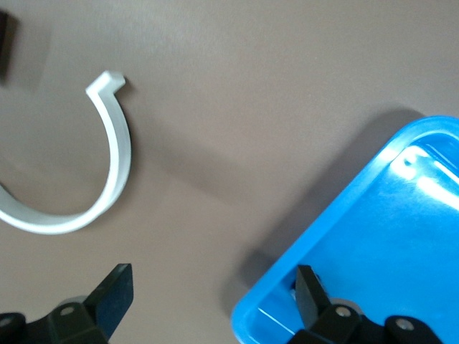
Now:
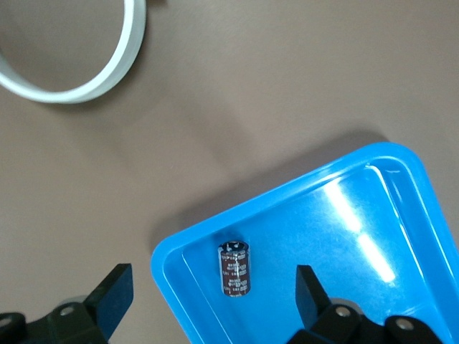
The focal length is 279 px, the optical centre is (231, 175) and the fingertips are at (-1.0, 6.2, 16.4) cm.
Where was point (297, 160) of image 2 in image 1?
[330, 172]
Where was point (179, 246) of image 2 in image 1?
[255, 304]
